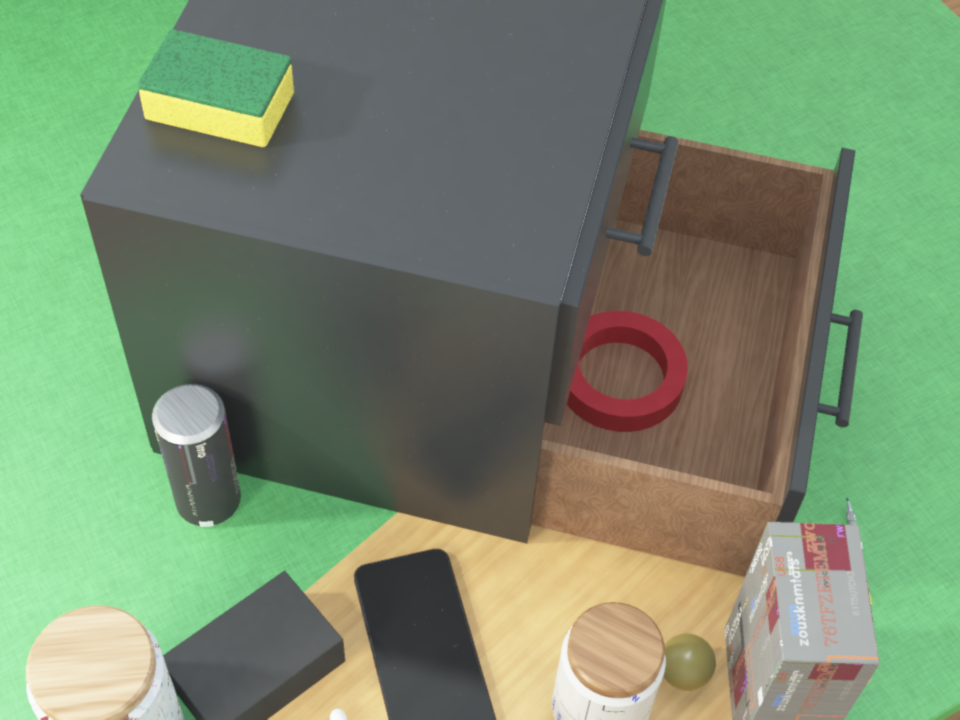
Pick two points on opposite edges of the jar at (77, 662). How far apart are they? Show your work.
True size ≈ 8.8 cm
Opposite edges: (27, 662), (164, 662)
Apparent size = 164 - 27 = 137 px
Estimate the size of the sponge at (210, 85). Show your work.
True size ≈ 9.7 cm
Opposite edges: (145, 70), (287, 104)
Apparent size = sqrt((287 - 145)^2 + (104 - 70)^2) = 146 px
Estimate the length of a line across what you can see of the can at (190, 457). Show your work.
True size ≈ 5.1 cm
Opposite edges: (164, 464), (231, 447)
Apparent size = sqrt((231 - 164)^2 + (464 - 447)^2) = 69 px
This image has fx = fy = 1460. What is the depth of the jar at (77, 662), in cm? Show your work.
Depth = focal length * true size / apparent size = 1460 * 8.8 / 137 = 93.8 cm
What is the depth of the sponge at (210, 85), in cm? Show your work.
Depth = focal length * true size / apparent size = 1460 * 9.7 / 146 = 97.0 cm
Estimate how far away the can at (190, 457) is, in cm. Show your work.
Depth = focal length * true size / apparent size = 1460 * 5.1 / 69 = 107.9 cm
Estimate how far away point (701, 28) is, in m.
1.538
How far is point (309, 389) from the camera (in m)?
1.072
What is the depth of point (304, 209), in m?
0.958
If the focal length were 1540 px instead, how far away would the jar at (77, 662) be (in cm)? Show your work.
Depth = focal length * true size / apparent size = 1540 * 8.8 / 137 = 98.9 cm
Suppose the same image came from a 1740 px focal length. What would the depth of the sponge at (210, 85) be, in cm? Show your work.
Depth = focal length * true size / apparent size = 1740 * 9.7 / 146 = 115.6 cm
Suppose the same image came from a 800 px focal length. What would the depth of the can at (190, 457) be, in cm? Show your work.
Depth = focal length * true size / apparent size = 800 * 5.1 / 69 = 59.1 cm
